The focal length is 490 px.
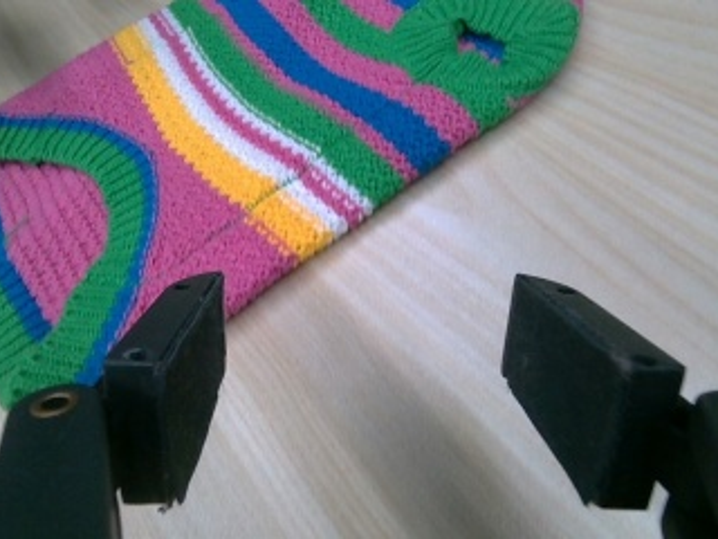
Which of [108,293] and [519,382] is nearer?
[519,382]

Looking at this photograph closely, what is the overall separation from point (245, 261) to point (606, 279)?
108 millimetres

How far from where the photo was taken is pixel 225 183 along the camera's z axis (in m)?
0.172

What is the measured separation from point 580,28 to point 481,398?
5.85 inches

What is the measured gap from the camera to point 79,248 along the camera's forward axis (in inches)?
6.75

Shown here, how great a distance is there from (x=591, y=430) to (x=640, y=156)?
0.121 metres

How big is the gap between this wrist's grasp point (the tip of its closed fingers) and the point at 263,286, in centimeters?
5.0

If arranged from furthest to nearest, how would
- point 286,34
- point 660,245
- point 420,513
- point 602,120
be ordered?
point 286,34, point 602,120, point 660,245, point 420,513

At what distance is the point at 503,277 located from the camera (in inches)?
5.93

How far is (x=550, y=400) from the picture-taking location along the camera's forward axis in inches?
3.35

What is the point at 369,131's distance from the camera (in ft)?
0.564

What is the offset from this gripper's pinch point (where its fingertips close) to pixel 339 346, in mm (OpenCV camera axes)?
(-5, 17, 34)

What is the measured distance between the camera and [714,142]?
162mm

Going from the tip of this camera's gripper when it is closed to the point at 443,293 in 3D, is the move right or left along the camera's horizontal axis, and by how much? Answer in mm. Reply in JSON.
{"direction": "right", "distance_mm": 26}

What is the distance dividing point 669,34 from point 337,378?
17.1 cm

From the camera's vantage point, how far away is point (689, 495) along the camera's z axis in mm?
64

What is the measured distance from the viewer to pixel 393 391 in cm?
13.9

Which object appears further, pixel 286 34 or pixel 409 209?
pixel 286 34

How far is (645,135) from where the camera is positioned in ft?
0.547

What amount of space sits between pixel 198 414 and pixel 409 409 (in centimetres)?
7.1

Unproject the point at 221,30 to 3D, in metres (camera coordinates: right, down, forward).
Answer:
(-0.062, -0.107, 0.212)

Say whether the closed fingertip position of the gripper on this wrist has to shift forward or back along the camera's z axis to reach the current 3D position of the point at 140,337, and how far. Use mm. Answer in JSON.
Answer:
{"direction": "back", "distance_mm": 43}

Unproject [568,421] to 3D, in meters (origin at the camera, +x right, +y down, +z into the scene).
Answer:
(0.033, 0.024, 0.080)

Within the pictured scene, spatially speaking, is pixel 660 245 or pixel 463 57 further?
pixel 463 57

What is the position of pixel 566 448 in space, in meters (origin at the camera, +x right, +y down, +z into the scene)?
(0.033, 0.029, 0.081)

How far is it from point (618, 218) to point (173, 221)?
0.472 feet

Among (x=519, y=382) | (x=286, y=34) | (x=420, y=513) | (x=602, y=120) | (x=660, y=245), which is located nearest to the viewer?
(x=519, y=382)
